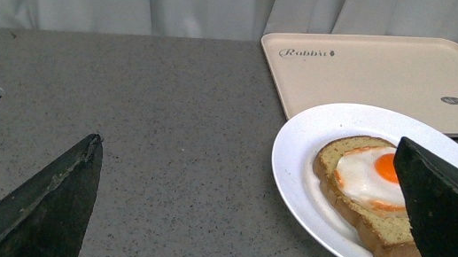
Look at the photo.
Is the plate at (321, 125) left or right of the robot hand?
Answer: My answer: right.
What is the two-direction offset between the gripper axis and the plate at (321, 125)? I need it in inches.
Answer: It's 4.7in right and 7.5in down in the gripper's frame.
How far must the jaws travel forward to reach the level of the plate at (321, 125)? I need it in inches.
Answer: Close to 10.3in.
